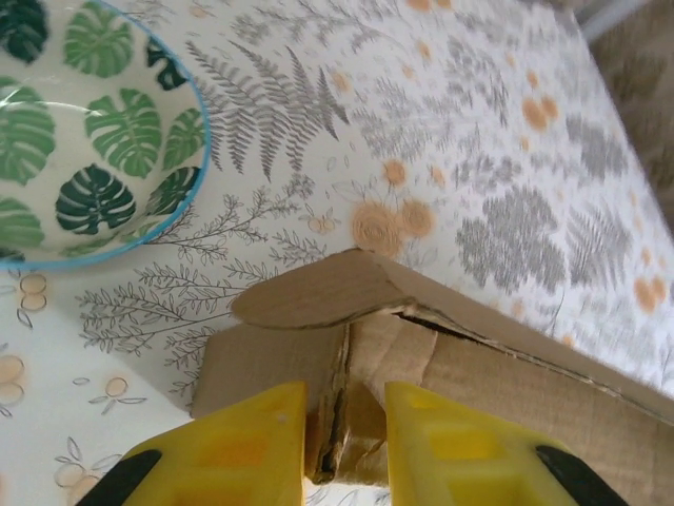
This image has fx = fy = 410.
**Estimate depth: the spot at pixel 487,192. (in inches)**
14.5 inches from the camera.

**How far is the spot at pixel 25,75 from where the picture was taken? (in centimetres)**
Depth: 18.5 centimetres.

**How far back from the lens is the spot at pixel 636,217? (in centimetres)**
50.6 centimetres, roughly.

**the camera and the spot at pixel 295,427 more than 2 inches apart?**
Yes.

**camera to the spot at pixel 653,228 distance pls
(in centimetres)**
About 52.2 centimetres from the camera.

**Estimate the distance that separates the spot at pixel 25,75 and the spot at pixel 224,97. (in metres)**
0.104 metres or so.

